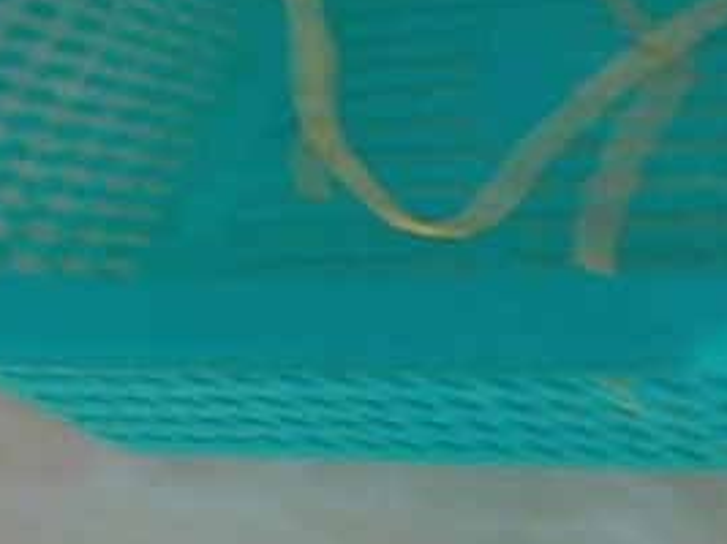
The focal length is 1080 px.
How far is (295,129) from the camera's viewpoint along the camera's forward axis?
1.174 feet

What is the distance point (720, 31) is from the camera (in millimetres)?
333

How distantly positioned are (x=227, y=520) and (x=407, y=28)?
0.189 m

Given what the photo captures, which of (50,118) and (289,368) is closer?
(289,368)

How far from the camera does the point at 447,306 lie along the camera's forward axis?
0.160 m

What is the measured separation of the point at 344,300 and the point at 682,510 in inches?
4.54

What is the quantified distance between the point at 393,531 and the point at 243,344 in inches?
4.09

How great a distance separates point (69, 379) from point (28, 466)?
82 mm

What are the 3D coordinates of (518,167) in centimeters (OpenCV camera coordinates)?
(4.7, -3.2, 31.8)

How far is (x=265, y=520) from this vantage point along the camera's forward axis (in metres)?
0.269

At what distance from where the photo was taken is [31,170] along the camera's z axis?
28.8 centimetres

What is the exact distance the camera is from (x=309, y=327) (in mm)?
167

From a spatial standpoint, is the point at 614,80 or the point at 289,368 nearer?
the point at 289,368

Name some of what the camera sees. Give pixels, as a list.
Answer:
- yellow cables (300, 42)

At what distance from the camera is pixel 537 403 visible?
0.677 ft

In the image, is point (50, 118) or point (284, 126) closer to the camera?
point (50, 118)

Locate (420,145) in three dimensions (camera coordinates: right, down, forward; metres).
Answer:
(0.018, -0.040, 0.335)

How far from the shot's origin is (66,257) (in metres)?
0.296
